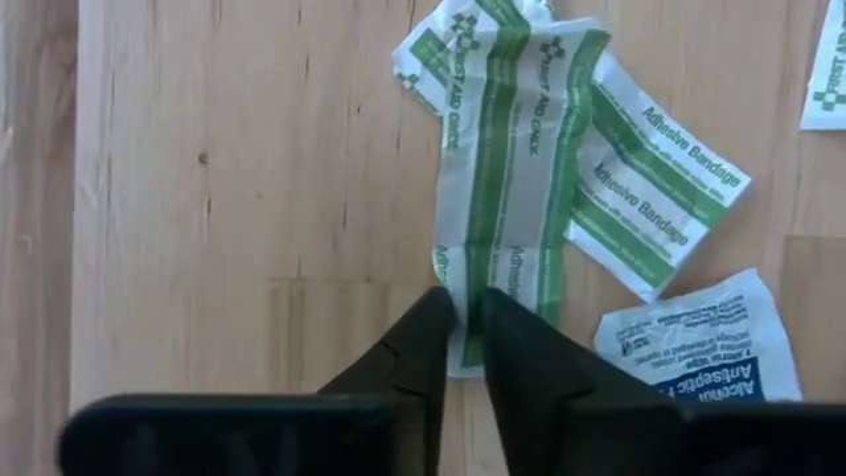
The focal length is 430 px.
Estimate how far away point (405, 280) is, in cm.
11.2
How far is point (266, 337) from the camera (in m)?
0.11
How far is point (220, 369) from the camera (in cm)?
11.3
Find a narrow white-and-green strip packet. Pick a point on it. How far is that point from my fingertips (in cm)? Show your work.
Where the fingertips would meet: pixel (465, 317), depth: about 11.0 cm
Narrow white-and-green strip packet: pixel (521, 65), depth: about 10.3 cm
Forward = object depth - fingertip depth = 10.3 - 11.0 = -0.7 cm
Right of the fingertips: about 1.3 cm
Down from the fingertips: about -6.2 cm
Straight-line distance = sqrt(forward^2 + right^2 + down^2) = sqrt((-0.7)^2 + 1.3^2 + (-6.2)^2) = 6.4 cm
